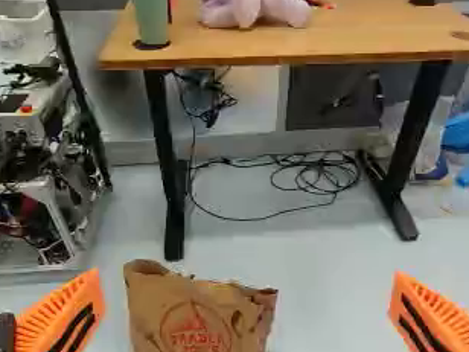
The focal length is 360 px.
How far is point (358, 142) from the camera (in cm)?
175.2
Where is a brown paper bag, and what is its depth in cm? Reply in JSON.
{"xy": [200, 332], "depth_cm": 87.9}
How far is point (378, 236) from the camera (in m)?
1.37
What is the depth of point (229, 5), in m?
0.98
